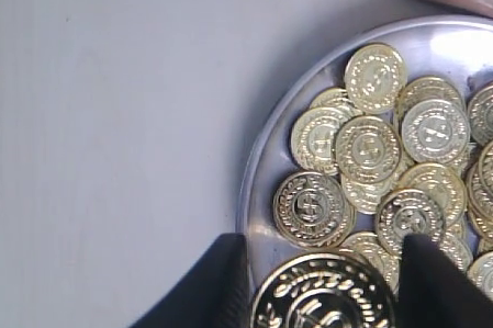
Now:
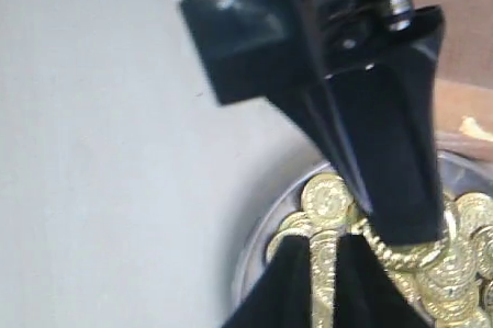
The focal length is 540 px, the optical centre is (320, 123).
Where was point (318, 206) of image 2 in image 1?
[364, 84]
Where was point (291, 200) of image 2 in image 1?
[330, 72]
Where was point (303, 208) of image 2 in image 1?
[345, 85]
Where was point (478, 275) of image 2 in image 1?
out of view
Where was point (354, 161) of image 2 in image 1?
moved
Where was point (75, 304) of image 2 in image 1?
[62, 153]
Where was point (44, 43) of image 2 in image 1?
out of view
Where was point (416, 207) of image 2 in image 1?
moved
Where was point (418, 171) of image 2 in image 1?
moved
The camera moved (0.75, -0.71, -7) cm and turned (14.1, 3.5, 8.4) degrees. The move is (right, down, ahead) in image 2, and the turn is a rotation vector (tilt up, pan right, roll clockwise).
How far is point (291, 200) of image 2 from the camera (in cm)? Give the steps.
In image 1: (330, 72)
Lens distortion: small
With the camera's turn undone = (330, 72) rotated by (-14.1, -3.5, -8.4) degrees = (299, 207)
Disparity in x = 299 − 291 = 8 px, too small to triangulate
Depth by eye ≈ 33.6 cm
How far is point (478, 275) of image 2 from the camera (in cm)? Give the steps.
In image 1: out of view, so can't triangulate
Depth by eye ≈ 33.5 cm
